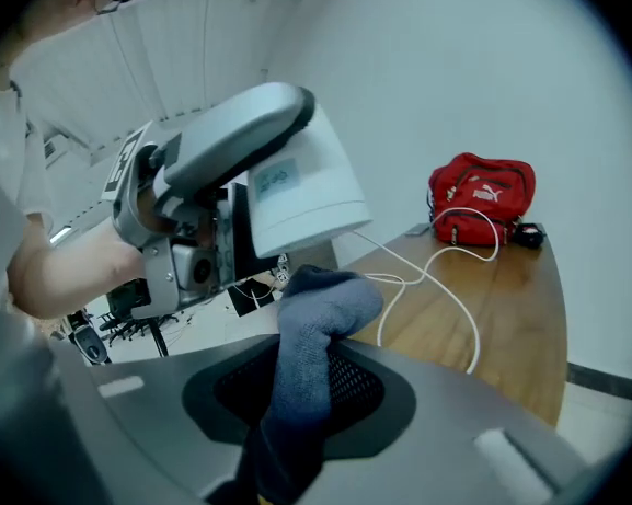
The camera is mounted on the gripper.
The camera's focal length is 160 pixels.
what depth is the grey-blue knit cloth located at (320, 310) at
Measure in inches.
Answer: Somewhere near 3 inches.
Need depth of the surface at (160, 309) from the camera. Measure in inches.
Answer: The surface at (160, 309) sits about 3 inches away.
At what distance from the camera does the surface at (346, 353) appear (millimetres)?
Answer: Around 79 millimetres.
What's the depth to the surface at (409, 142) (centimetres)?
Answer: I'd say 69 centimetres.
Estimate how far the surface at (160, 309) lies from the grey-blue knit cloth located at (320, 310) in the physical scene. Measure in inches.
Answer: Best guess: 4 inches.
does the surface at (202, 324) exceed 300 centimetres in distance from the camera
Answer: No
